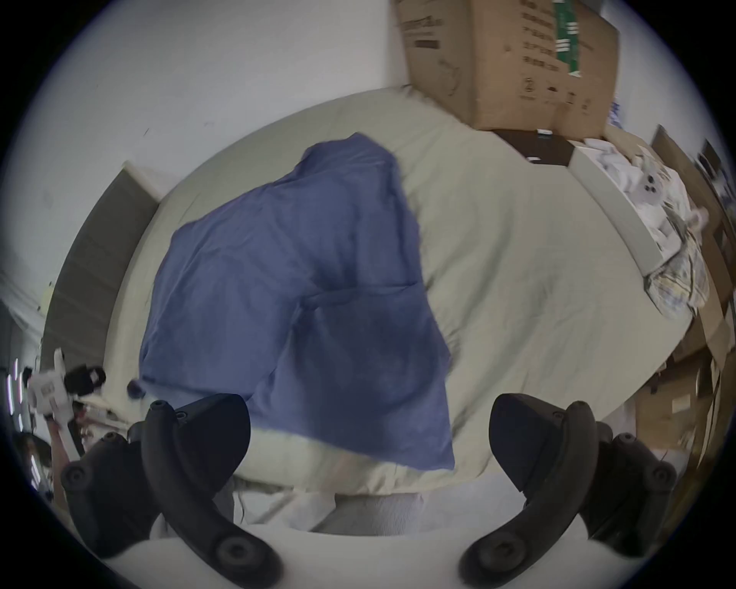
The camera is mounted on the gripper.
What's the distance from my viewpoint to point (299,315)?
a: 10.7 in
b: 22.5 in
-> a
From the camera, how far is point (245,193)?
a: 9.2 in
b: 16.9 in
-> b
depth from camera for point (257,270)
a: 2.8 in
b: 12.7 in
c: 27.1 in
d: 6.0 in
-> b
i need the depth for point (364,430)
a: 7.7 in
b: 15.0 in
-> a
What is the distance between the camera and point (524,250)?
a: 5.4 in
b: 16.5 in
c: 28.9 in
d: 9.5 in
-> d
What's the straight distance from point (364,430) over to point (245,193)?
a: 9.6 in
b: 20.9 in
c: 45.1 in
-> b
